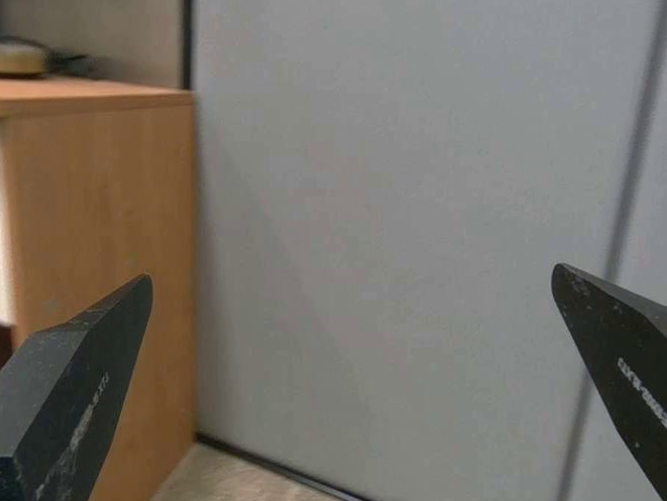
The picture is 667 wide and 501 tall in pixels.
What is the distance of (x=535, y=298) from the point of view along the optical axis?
504mm

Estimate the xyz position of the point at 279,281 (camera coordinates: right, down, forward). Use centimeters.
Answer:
(-6.7, 2.9, 59.7)

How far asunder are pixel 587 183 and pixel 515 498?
27.9 cm

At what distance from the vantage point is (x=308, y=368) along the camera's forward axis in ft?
1.99

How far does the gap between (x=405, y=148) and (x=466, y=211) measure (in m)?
0.08

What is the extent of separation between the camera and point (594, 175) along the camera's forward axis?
471 millimetres

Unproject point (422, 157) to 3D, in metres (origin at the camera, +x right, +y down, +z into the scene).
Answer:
(0.093, -0.073, 0.513)

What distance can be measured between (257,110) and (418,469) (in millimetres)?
379

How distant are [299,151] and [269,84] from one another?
0.07m

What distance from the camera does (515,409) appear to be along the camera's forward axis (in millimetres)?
530

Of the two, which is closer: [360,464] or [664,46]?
[664,46]

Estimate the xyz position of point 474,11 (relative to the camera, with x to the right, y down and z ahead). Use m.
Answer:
(0.135, -0.172, 0.476)

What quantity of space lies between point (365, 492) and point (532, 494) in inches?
7.98

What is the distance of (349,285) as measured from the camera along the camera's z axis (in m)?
0.56

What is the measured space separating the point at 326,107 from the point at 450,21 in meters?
0.14

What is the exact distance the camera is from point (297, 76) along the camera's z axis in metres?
0.54

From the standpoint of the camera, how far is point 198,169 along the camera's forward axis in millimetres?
604

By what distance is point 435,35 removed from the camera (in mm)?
489

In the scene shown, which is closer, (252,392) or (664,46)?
(664,46)

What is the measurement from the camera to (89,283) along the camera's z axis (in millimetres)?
470

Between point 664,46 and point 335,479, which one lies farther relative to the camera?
point 335,479
